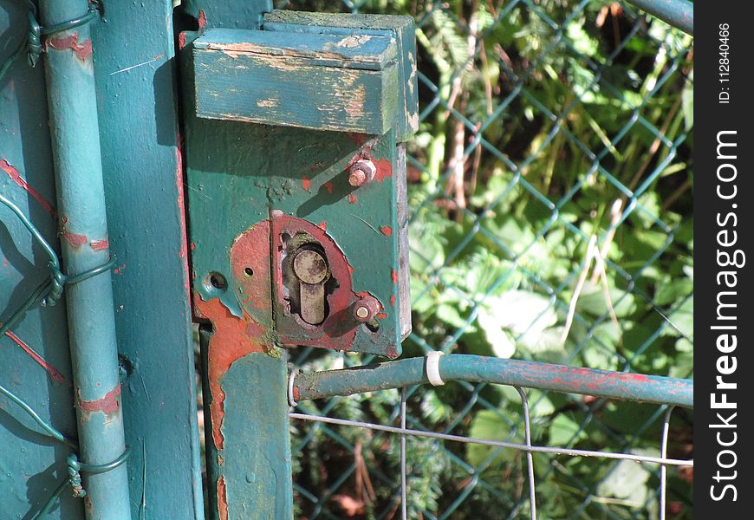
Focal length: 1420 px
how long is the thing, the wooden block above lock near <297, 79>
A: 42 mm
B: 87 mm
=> B
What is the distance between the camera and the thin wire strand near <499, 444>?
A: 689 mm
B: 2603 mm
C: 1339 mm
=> A
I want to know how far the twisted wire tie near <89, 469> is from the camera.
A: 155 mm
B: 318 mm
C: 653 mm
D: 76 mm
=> C
